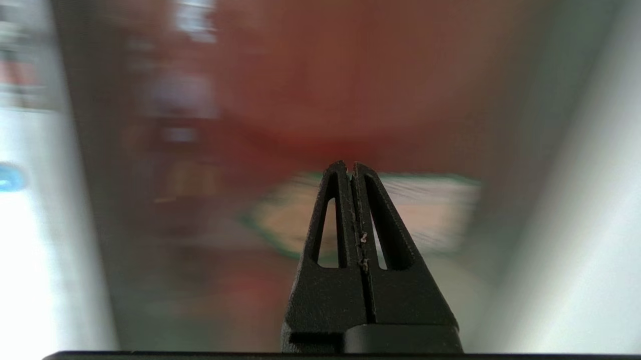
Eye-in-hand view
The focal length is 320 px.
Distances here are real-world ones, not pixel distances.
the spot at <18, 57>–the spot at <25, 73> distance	1.2 centimeters.
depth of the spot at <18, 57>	26.1 centimeters.
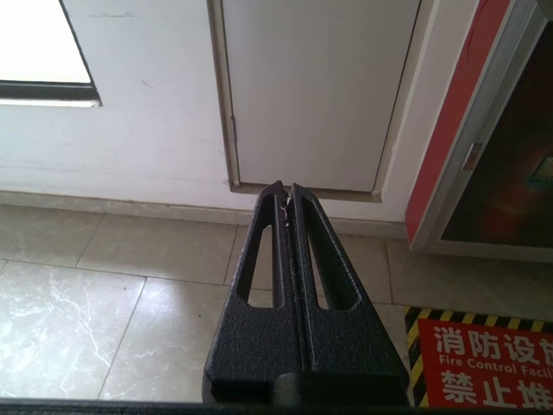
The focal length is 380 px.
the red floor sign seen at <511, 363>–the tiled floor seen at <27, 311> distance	161.5 centimeters.
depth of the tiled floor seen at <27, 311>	129.0 centimeters.
